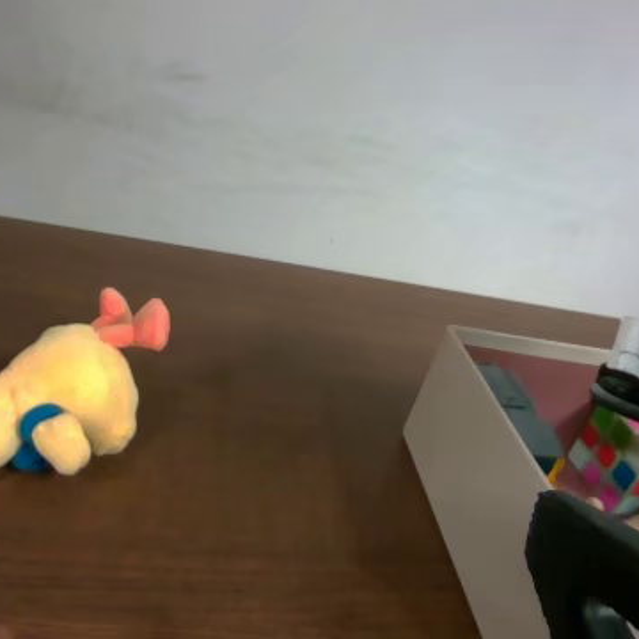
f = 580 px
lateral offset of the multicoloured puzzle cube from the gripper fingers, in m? Right by 0.24 metres.
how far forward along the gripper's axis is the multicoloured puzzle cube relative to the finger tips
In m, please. 0.23 metres.
